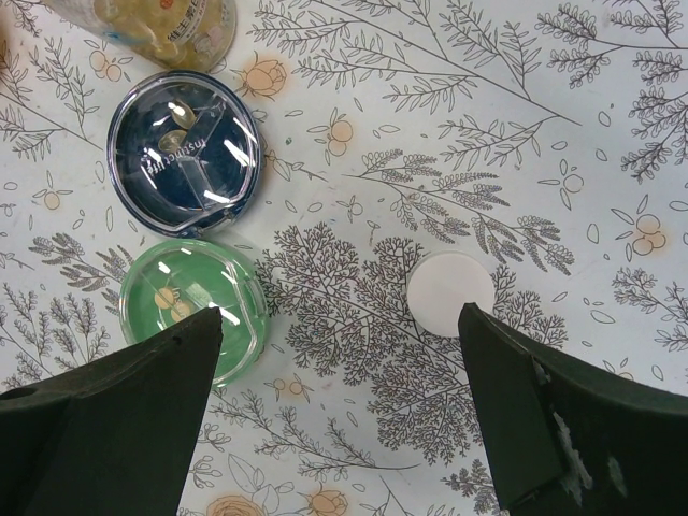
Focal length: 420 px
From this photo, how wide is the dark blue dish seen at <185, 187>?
Roughly 2.9 inches.
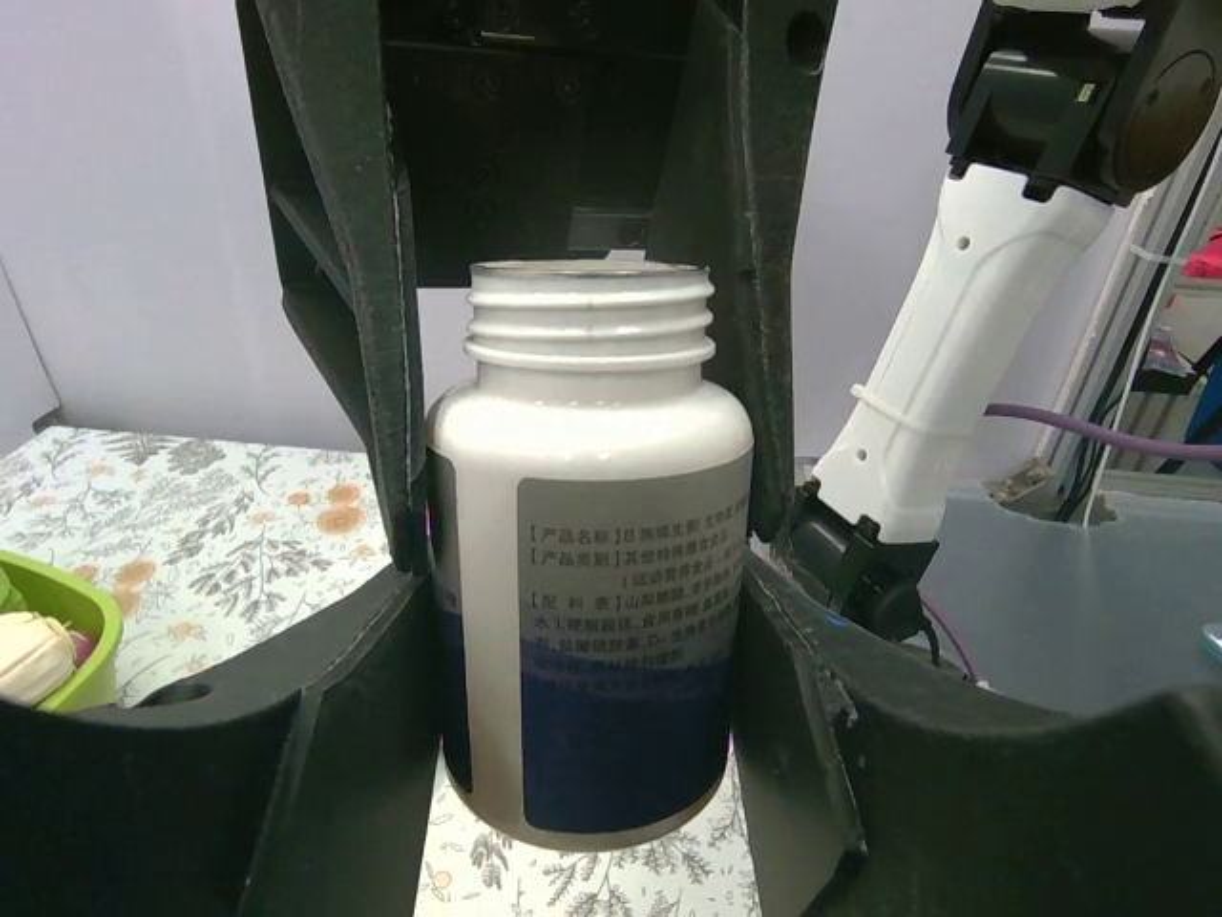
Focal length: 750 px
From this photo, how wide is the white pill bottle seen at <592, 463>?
Roughly 1.9 inches.
